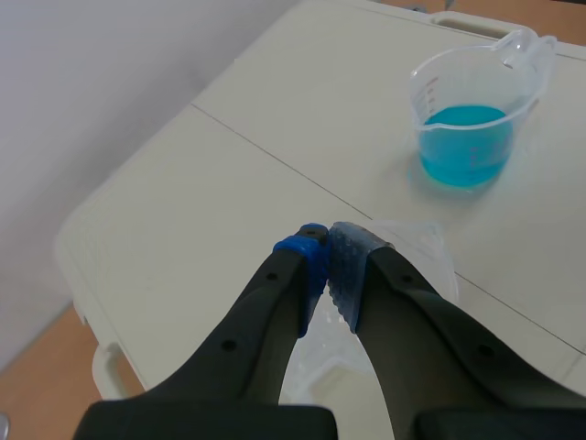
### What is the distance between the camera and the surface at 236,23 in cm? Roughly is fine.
67 cm

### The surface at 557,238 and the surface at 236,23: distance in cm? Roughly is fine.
63 cm

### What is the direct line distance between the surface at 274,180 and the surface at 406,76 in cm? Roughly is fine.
19 cm

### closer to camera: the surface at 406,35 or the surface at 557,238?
the surface at 557,238

